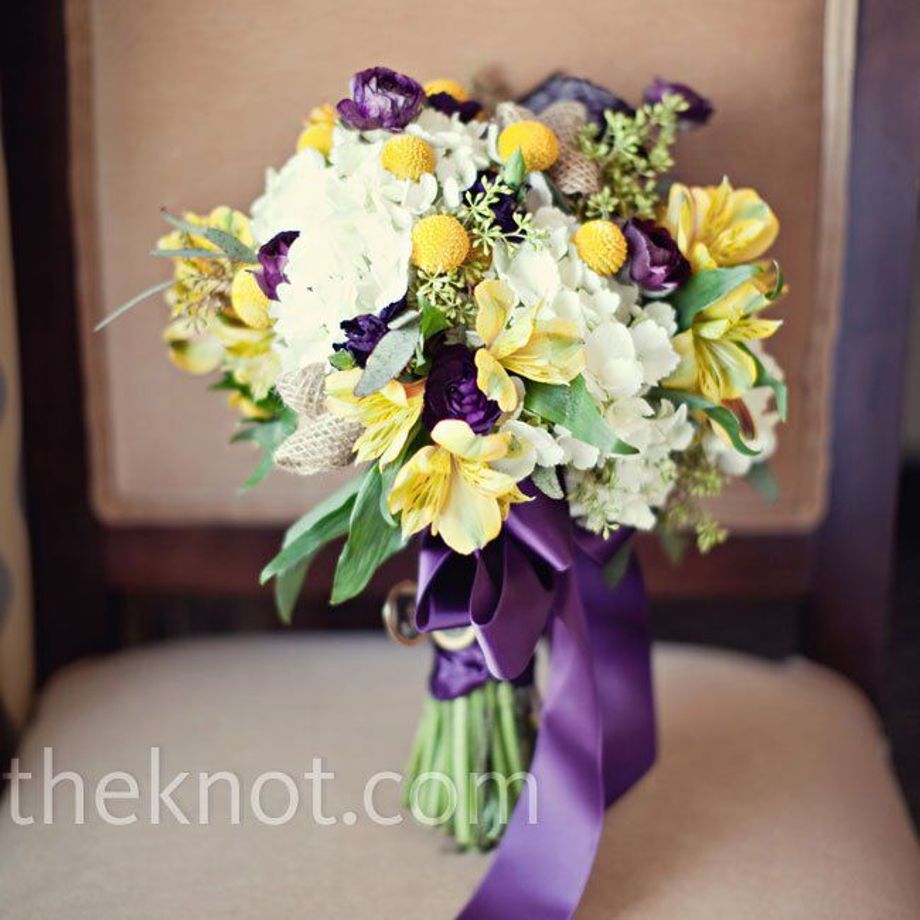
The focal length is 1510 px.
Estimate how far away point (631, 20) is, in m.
0.82
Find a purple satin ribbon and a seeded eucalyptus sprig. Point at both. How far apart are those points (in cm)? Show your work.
Purple satin ribbon: pixel (573, 698), depth ~ 73.3 cm
Seeded eucalyptus sprig: pixel (631, 157), depth ~ 70.1 cm
Offset across the image ~ 25.7 cm
Depth offset = 73.3 - 70.1 = 3.2 cm
Total distance = sqrt(offset across the image**2 + depth offset**2) = sqrt(25.7**2 + 3.2**2) = 25.9 cm
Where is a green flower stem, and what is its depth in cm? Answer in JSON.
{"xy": [462, 770], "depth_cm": 75.8}
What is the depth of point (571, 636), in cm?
73.2
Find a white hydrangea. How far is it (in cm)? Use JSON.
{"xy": [336, 242], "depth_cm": 64.6}
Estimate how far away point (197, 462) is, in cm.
89.2
